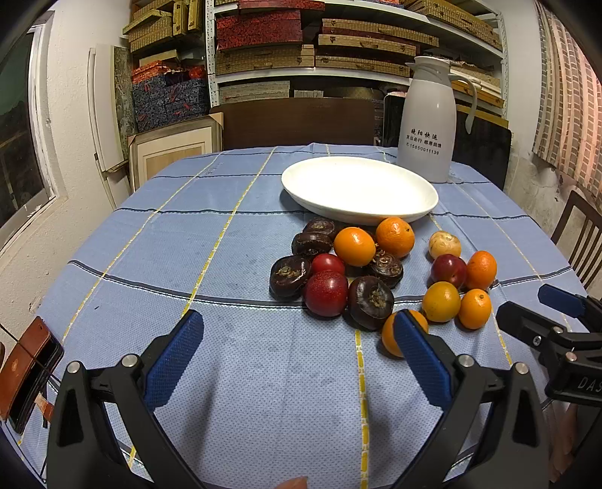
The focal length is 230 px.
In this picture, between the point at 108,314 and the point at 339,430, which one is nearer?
the point at 339,430

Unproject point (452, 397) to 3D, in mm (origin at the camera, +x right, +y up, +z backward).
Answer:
(50, -48, -51)

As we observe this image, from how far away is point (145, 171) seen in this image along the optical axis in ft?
3.71

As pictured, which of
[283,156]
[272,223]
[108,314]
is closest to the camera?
[108,314]

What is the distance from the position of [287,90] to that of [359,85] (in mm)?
408

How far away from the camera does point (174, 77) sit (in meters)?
1.04

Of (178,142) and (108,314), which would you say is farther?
(178,142)

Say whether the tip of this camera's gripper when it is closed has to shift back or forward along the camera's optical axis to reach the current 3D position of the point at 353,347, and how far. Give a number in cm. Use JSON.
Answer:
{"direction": "forward", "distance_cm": 3.8}

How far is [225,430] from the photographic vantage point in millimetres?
114

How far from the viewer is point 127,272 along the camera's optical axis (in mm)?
238

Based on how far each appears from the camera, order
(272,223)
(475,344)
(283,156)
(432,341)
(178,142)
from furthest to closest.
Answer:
(178,142) → (283,156) → (272,223) → (475,344) → (432,341)

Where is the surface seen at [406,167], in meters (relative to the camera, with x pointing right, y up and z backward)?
(0.254, 0.187, -0.474)

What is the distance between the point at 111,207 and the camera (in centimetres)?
105.6

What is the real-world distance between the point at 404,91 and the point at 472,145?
0.62 metres

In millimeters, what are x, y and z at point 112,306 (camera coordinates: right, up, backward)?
(-208, -67, -193)

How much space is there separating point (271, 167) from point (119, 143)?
4.174ft

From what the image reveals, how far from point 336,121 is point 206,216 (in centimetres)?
103.5

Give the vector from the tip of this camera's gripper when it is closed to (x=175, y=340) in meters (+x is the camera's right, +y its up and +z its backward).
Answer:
(-0.050, -0.003, 0.050)

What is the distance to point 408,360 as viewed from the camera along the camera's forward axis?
0.09 metres

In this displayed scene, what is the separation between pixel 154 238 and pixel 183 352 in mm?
271

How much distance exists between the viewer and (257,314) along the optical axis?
0.20 meters

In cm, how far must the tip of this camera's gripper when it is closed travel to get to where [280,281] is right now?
7.1

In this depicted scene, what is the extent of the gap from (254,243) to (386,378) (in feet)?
0.68

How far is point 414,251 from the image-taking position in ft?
0.85

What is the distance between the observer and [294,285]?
19.6 centimetres

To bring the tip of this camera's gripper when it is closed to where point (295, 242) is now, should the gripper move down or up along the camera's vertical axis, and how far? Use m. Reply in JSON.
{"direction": "up", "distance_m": 0.040}

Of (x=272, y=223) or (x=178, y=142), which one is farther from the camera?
(x=178, y=142)
